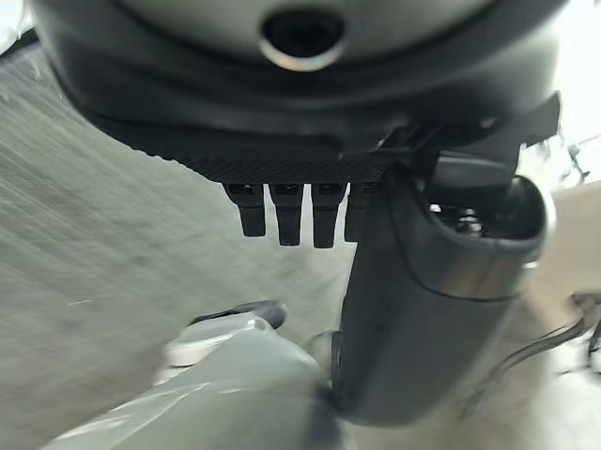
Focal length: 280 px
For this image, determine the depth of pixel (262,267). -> ~692 millimetres
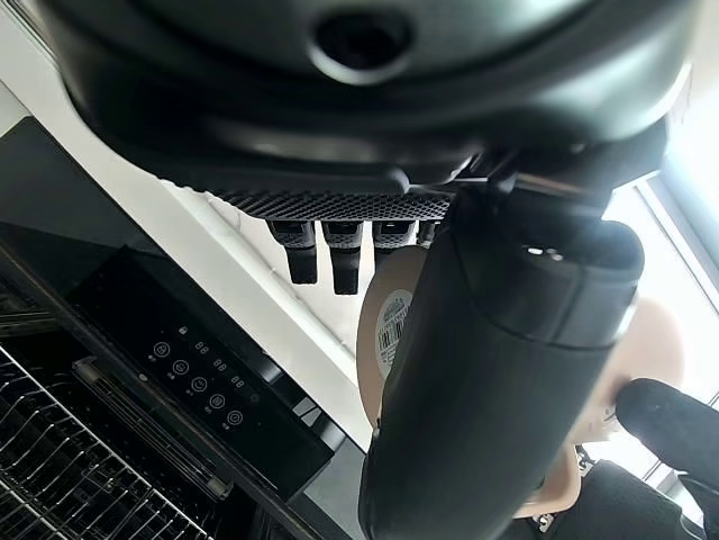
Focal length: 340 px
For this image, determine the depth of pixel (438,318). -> ~69 millimetres
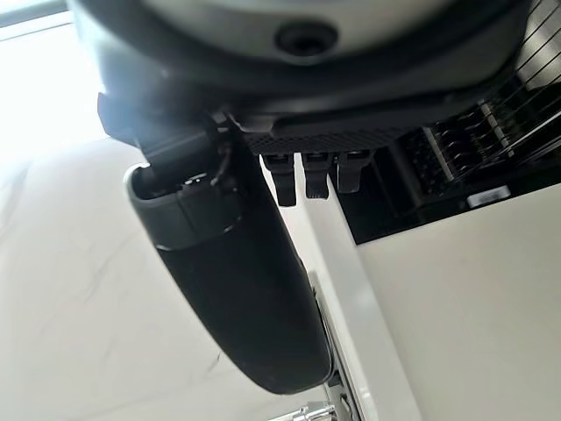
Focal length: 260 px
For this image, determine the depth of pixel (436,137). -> ~419 millimetres
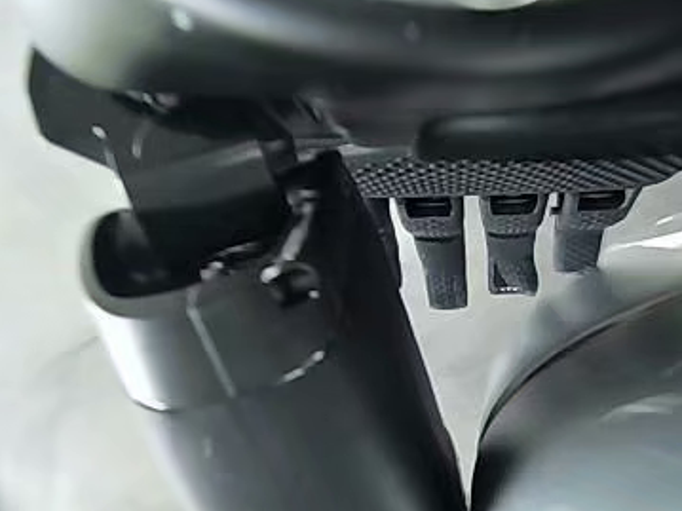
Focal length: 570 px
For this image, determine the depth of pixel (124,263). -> ~74 millimetres
